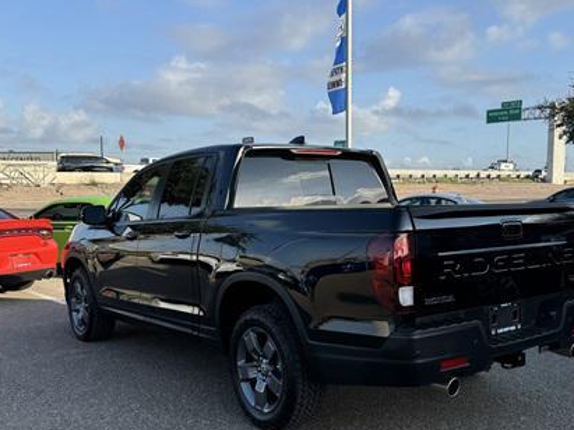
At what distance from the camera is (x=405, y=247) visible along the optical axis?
349 centimetres

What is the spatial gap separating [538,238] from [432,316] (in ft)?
3.43

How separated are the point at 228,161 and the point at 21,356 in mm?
3019

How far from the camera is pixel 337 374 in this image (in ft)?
12.4

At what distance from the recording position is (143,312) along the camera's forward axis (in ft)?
18.5

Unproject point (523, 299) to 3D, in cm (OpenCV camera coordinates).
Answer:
(145, 52, 406)

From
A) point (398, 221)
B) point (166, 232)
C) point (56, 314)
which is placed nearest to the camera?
point (398, 221)

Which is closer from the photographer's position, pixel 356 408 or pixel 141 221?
pixel 356 408

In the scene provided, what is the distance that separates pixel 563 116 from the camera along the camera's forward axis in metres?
36.8

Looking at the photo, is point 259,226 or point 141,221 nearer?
point 259,226

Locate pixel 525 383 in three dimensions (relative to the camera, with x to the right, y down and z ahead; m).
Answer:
(1.90, 1.34, 5.23)

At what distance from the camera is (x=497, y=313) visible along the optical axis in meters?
3.89

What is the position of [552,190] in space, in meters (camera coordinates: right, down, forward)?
(20.96, -1.94, 52.37)

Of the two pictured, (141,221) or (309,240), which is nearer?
(309,240)

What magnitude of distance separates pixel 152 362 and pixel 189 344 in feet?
2.37

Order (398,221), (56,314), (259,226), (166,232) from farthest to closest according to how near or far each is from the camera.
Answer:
(56,314)
(166,232)
(259,226)
(398,221)

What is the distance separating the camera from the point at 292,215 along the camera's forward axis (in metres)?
4.12

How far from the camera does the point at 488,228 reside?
3.85 m

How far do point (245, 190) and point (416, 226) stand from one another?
1.71m

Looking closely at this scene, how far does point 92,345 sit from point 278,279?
338 centimetres

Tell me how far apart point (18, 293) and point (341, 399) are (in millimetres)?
6865

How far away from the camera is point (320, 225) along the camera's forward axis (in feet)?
12.8

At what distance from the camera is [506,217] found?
156 inches
